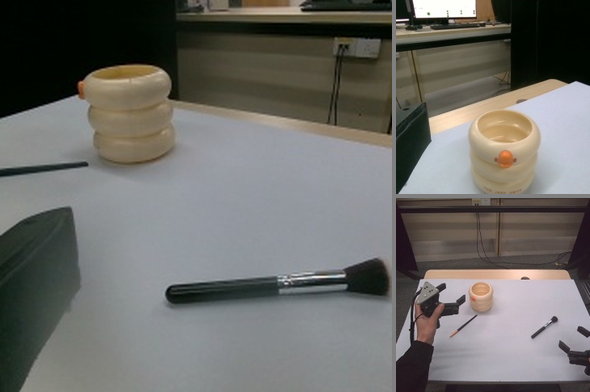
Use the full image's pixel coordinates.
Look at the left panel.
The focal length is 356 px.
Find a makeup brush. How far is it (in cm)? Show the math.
Location: (280, 286)
Edges: (171, 285), (388, 276)
Apparent size = sqrt((388 - 171)^2 + (285 - 276)^2) = 217 px
Physical size: about 14.3 cm
Depth = focal length * physical size / apparent size = 356 * 14.3 / 217 = 23.5 cm
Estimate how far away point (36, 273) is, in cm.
7.0
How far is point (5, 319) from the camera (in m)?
0.06
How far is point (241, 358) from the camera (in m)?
0.20
